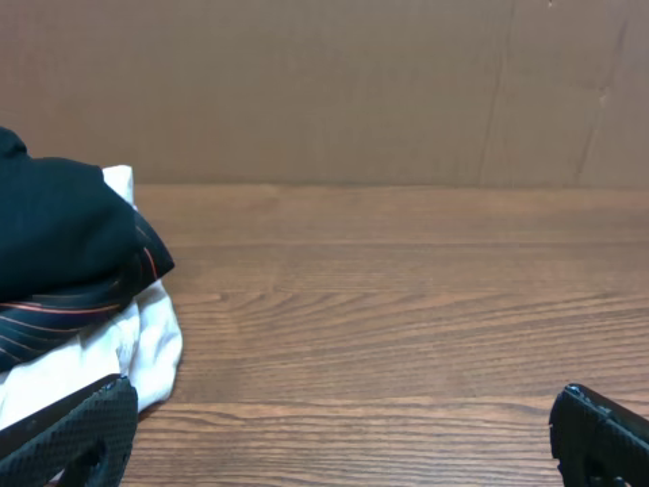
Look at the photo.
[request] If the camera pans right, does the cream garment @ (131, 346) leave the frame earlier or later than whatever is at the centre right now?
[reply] Earlier.
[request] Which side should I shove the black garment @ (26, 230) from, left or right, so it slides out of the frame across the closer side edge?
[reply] Right.
